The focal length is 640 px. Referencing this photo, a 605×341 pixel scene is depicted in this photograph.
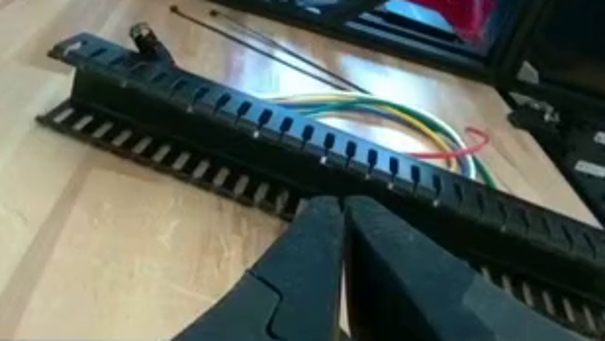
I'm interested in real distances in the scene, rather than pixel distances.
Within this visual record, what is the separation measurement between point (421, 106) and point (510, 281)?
284mm

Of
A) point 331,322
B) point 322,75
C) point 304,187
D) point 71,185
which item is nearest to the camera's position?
point 331,322

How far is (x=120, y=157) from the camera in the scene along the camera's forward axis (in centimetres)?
39.9

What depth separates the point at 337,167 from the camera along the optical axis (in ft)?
1.335

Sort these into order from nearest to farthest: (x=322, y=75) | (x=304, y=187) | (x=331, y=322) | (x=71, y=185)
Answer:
(x=331, y=322), (x=71, y=185), (x=304, y=187), (x=322, y=75)

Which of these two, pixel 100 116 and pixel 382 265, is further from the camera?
pixel 100 116

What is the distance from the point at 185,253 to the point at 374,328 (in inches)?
10.38

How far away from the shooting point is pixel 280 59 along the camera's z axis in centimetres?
63.9

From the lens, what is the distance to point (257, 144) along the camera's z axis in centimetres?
41.3

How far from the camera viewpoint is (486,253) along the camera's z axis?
41.5 cm

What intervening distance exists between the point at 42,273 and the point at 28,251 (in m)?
0.017

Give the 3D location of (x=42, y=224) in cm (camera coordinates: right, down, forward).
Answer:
(-13.5, 2.8, 32.8)

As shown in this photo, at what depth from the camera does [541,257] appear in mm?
409

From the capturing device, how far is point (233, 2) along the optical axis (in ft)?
2.414

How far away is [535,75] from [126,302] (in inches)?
27.56

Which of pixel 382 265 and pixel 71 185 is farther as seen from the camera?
pixel 71 185

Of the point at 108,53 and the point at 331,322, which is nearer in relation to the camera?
the point at 331,322

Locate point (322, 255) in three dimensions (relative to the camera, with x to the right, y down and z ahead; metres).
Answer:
(0.002, 0.011, 0.081)

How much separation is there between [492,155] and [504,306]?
56.0 cm

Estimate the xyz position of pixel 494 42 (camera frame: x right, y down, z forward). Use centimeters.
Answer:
(24.7, -16.6, 81.4)

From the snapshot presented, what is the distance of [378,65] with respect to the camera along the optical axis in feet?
2.420

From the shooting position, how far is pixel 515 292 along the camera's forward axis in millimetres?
407

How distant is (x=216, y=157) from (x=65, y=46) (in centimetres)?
12.5
